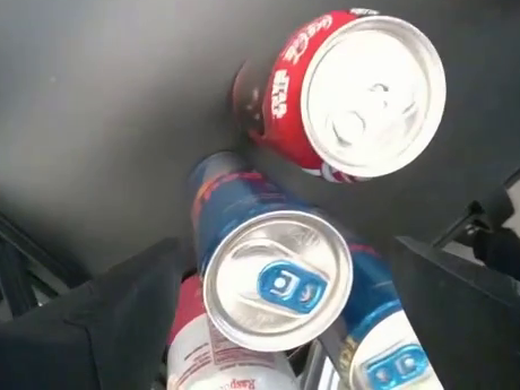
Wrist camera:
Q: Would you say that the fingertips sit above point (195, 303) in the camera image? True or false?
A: true
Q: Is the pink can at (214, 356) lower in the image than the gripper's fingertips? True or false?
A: true
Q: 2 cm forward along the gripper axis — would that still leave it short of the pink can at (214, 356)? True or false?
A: true
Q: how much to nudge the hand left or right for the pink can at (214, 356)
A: left 2.7 cm
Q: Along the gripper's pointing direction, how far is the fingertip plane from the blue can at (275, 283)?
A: 1.1 cm
